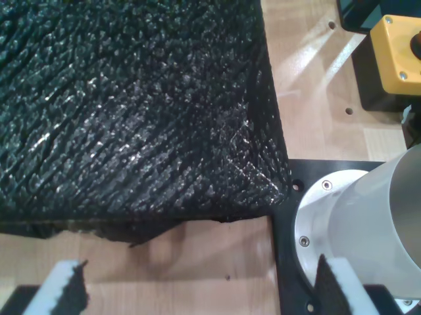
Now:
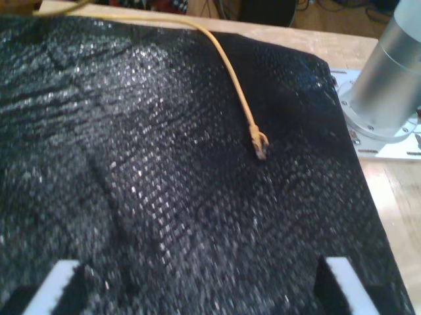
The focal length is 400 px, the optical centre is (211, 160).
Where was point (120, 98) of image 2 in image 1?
out of view
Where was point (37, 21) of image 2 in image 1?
out of view
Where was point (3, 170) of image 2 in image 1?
out of view
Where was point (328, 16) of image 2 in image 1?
out of view
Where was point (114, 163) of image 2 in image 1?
out of view
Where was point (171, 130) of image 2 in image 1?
out of view
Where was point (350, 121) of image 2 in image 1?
out of view
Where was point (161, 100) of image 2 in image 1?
out of view
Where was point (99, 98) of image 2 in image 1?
out of view
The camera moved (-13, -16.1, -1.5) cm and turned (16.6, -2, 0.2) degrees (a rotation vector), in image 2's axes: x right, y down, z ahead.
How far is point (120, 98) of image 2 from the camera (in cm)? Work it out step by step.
Same point in image 1: out of view, so can't triangulate
Depth ≈ 44.8 cm
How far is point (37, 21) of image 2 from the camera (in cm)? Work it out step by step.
Same point in image 1: out of view, so can't triangulate
Depth ≈ 49.4 cm
